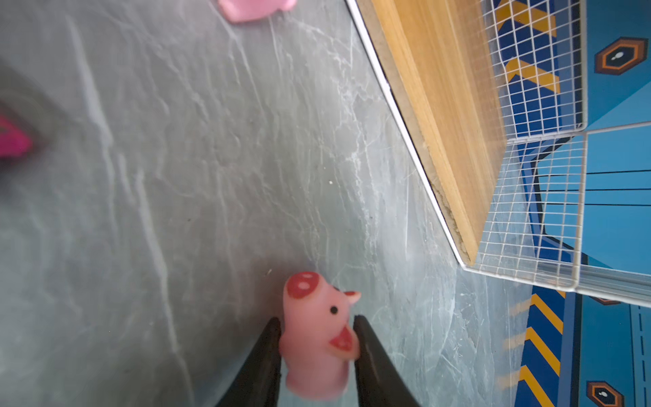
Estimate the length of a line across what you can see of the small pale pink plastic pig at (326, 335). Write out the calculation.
Actual size ≈ 2.7 cm
Endpoints: (282, 335), (357, 336)
Size in pixels = √((357 - 282)² + (336 - 335)²) = 75 px
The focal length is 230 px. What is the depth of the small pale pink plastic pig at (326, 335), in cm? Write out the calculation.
Distance = focal length × actual size / size in pixels = 230 × 2.7 / 75 = 8.3 cm
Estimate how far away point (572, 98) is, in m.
0.357
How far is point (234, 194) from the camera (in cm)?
9.1
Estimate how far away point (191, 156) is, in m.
0.081
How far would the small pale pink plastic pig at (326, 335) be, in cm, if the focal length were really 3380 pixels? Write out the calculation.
Distance = focal length × actual size / size in pixels = 3380 × 2.7 / 75 = 121.7 cm
